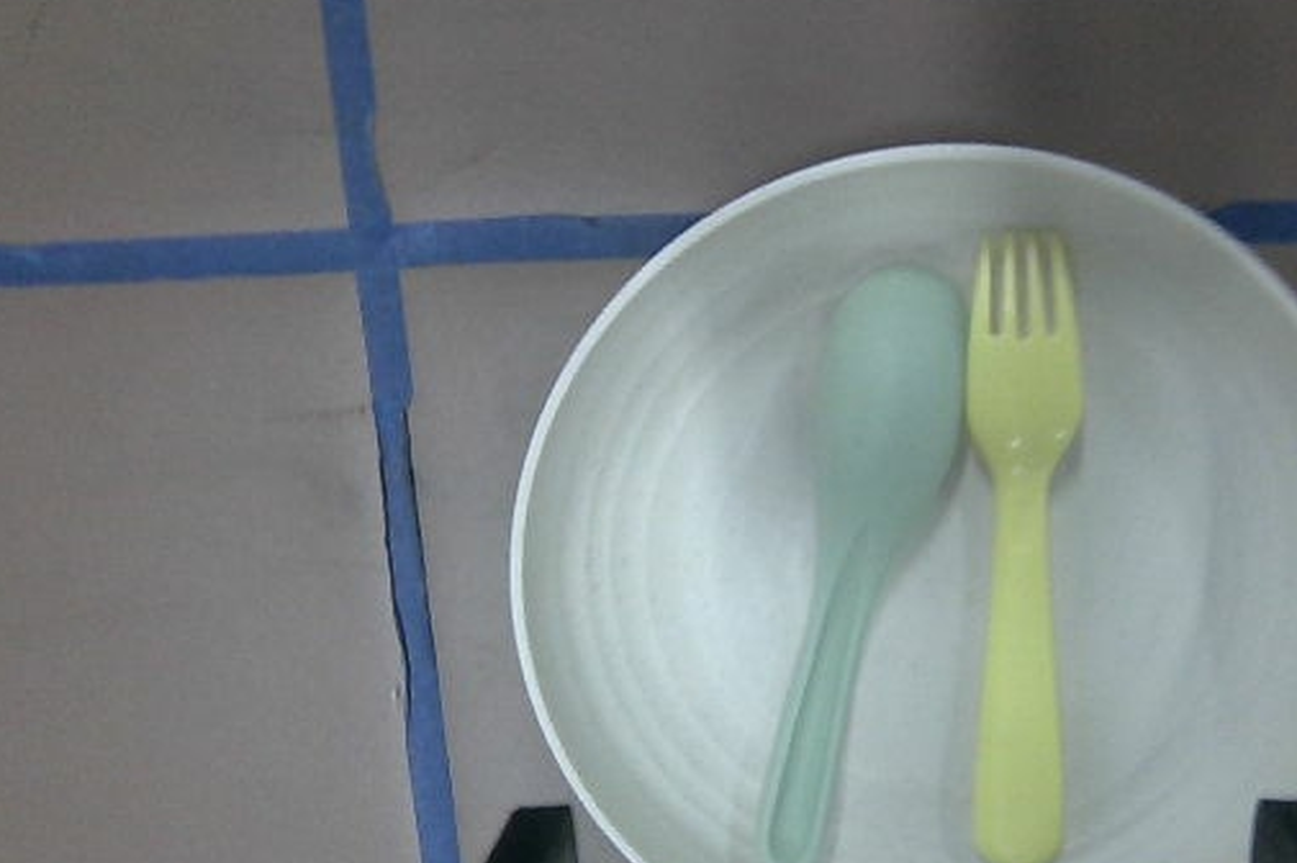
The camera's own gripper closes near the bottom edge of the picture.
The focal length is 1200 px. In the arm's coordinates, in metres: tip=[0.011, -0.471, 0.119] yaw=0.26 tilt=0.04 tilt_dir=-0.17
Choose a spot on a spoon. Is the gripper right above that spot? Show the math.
Spoon: pixel (895, 358)
Spot straight below the gripper: (865, 583)
Offset right in the picture ~ 0.007 m
Offset up in the picture ~ 0.055 m
Picture right, in the arm's axes = (cos(yaw), sin(yaw)) = (cos(0.26), sin(0.26)) = (0.966, 0.257)
Picture up, in the arm's axes = (-sin(yaw), cos(yaw)) = (-0.257, 0.966)
Move = offset right * picture right + offset up * picture up = 0.007 * (0.966, 0.257) + 0.055 * (-0.257, 0.966) = (-0.007, 0.055) m
Goal = tip + move = (0.011, -0.471) + (-0.007, 0.055) = (0.004, -0.416) m
Length of the move = sqrt((-0.007)**2 + 0.055**2) = 0.055 m
Lined up (within 0.02 m)? 0.055 >= 0.02, so no
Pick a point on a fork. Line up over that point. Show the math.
Fork: pixel (1026, 401)
Spot straight below the gripper: (865, 583)
Offset right in the picture ~ 0.036 m
Offset up in the picture ~ 0.045 m
Picture right, in the arm's axes = (cos(yaw), sin(yaw)) = (cos(0.26), sin(0.26)) = (0.966, 0.257)
Picture up, in the arm's axes = (-sin(yaw), cos(yaw)) = (-0.257, 0.966)
Move = offset right * picture right + offset up * picture up = 0.036 * (0.966, 0.257) + 0.045 * (-0.257, 0.966) = (0.023, 0.053) m
Goal = tip + move = (0.011, -0.471) + (0.023, 0.053) = (0.034, -0.418) m
Length of the move = sqrt(0.023**2 + 0.053**2) = 0.058 m
Lined up to begin with (within 0.02 m)? 0.058 >= 0.02, so no
